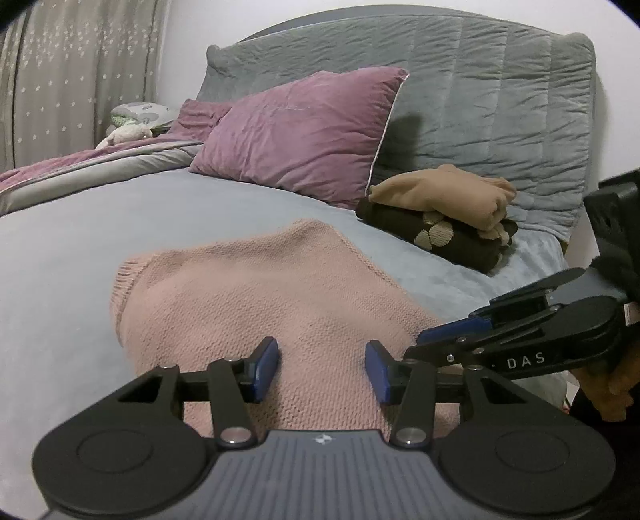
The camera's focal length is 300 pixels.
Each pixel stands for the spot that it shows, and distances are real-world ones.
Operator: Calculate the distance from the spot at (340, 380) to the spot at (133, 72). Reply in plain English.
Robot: Close to 273.7 centimetres.
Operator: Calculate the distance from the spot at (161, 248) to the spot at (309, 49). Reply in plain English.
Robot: Close to 97.7 centimetres.
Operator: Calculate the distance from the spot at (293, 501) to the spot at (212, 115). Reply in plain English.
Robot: Close to 138.5 centimetres.
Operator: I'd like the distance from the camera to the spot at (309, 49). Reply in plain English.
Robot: Somewhere near 89.0 centimetres.
